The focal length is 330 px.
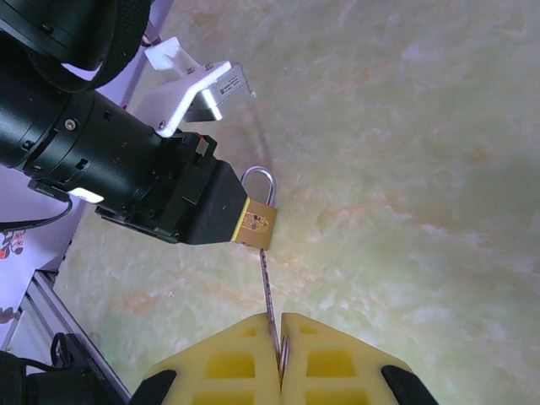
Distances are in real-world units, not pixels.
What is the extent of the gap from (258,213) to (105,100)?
0.138 m

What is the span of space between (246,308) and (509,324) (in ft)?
0.632

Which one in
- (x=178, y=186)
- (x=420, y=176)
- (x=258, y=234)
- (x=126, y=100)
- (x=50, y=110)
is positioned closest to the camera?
(x=50, y=110)

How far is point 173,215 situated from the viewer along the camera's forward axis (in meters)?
0.176

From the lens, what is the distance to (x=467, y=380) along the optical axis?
0.607 feet

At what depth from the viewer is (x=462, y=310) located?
0.196 m

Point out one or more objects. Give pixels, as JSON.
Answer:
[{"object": "key", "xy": [268, 295]}]

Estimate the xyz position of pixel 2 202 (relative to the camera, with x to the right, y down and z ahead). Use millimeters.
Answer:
(-458, -2, 552)

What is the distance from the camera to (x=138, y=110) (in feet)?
0.743

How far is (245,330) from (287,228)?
212 mm

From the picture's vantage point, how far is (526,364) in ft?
0.567

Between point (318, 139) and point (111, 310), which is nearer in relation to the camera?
point (318, 139)

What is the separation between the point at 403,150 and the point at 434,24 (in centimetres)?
11.1

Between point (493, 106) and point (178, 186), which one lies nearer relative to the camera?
point (178, 186)

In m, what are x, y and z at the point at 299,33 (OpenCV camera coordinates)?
(0.030, -0.186, 0.358)

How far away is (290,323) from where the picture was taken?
0.084m

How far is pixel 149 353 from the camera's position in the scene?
13.86 inches

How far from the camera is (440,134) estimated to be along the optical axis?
0.771 ft
